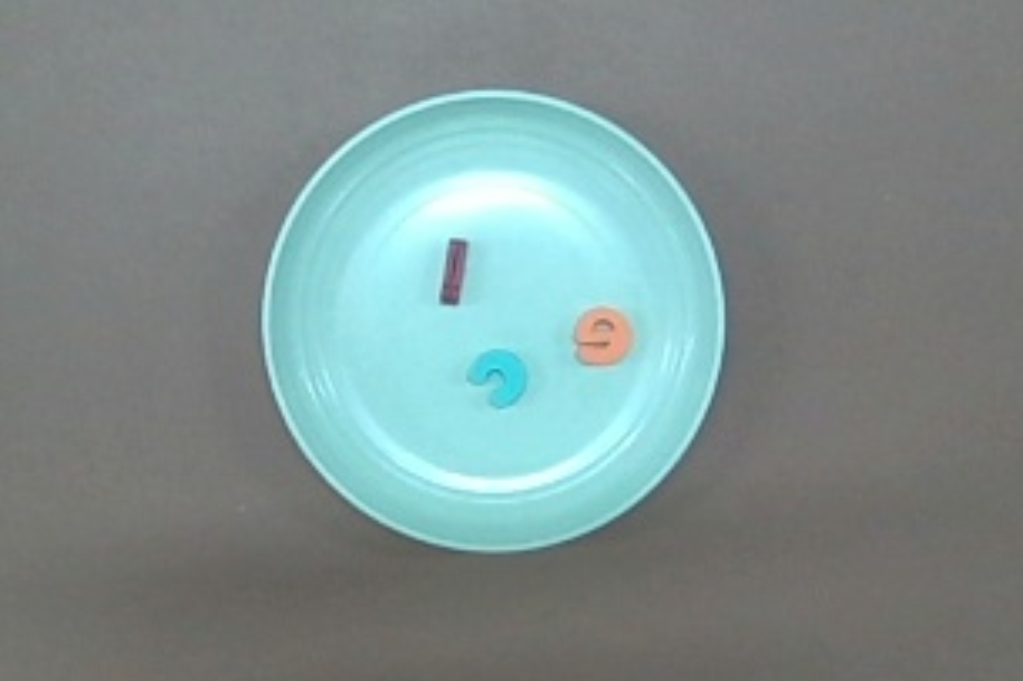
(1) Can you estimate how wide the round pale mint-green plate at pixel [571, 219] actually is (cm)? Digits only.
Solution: 19.7
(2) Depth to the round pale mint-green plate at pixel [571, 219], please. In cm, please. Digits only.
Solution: 56.9
